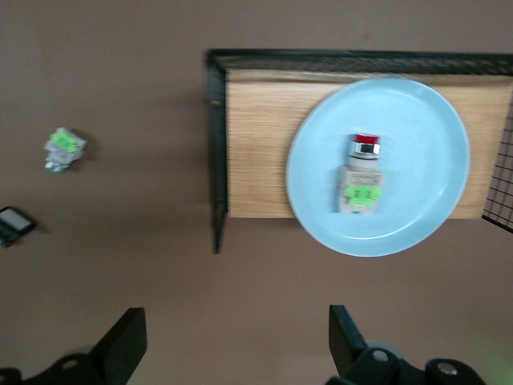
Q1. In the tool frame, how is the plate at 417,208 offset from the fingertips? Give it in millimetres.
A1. The gripper should go 183 mm right, 33 mm up and 177 mm forward.

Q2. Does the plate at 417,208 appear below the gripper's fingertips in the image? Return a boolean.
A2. False.

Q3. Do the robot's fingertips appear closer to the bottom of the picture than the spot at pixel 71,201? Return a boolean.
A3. True.

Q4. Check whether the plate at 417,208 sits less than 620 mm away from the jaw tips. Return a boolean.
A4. True

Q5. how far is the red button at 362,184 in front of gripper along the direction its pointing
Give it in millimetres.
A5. 141 mm more.

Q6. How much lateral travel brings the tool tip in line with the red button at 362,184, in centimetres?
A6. Estimate: 11.0 cm right.

